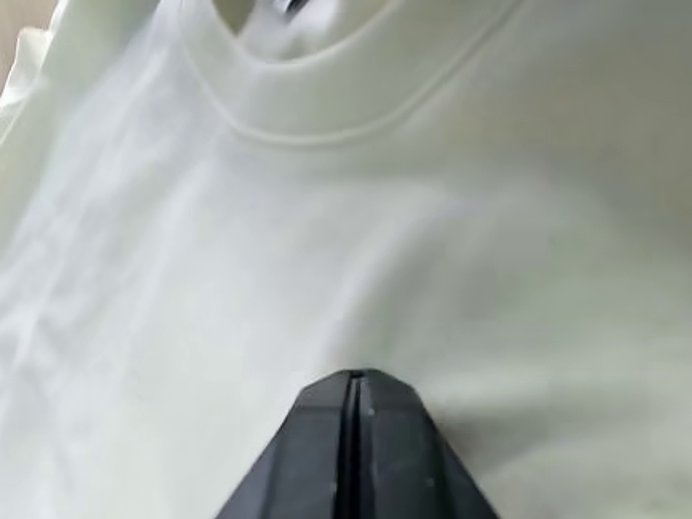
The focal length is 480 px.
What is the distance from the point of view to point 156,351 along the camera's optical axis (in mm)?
155

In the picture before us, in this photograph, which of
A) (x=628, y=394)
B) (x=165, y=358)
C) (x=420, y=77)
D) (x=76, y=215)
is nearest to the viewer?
(x=628, y=394)

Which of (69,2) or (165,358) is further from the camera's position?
(69,2)

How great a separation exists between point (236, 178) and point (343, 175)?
4.2 cm

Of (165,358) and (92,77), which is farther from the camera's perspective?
(92,77)

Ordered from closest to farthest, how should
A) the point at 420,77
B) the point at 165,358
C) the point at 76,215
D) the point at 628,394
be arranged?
the point at 628,394, the point at 420,77, the point at 165,358, the point at 76,215

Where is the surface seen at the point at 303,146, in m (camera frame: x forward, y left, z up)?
(0.125, 0.011, 0.027)

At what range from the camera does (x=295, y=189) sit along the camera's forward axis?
0.124 meters

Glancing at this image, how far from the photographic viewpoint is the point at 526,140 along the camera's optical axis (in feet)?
0.293

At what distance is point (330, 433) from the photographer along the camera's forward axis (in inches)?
2.73

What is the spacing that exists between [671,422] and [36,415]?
22.4 cm

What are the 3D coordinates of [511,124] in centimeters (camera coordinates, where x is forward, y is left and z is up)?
(9.1, -3.0, 2.4)

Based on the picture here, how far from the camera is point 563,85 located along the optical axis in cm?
8.8

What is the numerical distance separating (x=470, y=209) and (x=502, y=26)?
0.035 meters

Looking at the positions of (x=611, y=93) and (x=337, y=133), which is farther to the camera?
(x=337, y=133)

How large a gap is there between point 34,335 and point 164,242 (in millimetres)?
105

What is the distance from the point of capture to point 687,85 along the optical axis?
0.264 feet

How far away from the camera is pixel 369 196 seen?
0.354 ft

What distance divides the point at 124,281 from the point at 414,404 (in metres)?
0.140

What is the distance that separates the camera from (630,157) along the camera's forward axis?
8.1 centimetres

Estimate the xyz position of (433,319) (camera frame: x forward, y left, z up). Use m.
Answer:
(0.092, -0.017, -0.012)

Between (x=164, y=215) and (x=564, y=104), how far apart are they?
127 millimetres

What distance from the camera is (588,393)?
0.079 metres
